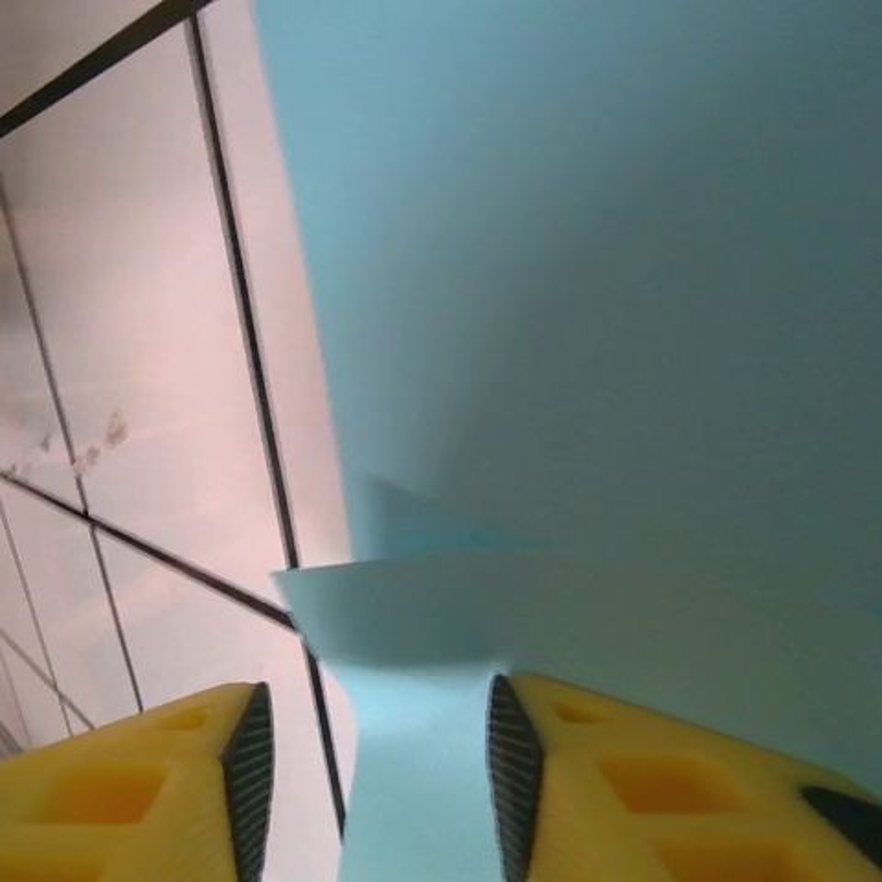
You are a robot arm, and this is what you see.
Which way is the paper seen at (838, 688) from the fingertips, left or right, and how far?
Answer:
3.9 centimeters to the right.
how about the paper seen at (838, 688), up or down from the gripper axis in the gripper cam?
Answer:
Up.
